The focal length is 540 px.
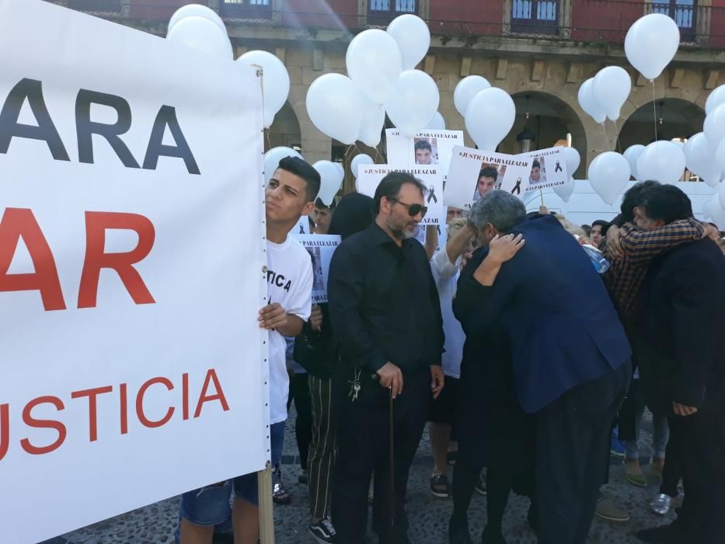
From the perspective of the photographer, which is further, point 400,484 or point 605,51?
point 605,51

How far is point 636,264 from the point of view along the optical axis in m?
2.94

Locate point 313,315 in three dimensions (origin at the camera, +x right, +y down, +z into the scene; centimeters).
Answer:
(-25, 23, 278)

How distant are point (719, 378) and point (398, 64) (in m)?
3.22

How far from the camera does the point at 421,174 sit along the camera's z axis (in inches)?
145

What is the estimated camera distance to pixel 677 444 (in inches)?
113

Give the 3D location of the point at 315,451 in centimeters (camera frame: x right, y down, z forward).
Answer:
(-26, 96, 290)

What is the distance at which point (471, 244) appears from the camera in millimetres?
3287

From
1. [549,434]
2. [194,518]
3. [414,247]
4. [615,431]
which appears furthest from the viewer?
[615,431]

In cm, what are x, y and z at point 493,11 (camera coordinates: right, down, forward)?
(301, -601, 1241)

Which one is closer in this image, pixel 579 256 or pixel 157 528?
pixel 579 256

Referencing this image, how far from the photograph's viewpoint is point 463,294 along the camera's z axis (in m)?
2.52

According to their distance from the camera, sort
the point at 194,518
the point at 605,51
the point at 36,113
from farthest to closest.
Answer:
the point at 605,51 > the point at 194,518 > the point at 36,113

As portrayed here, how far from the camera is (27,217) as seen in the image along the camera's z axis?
48.6 inches

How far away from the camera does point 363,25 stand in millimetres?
11859

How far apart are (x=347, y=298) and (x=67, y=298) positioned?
4.39 ft

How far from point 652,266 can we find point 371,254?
1569 millimetres

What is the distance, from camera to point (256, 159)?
5.53 feet

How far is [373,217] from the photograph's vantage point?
2797 millimetres

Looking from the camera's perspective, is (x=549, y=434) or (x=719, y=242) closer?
(x=549, y=434)

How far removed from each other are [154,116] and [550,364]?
1.80 meters

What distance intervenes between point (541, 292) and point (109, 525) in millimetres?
2612

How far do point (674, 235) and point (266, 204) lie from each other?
201cm
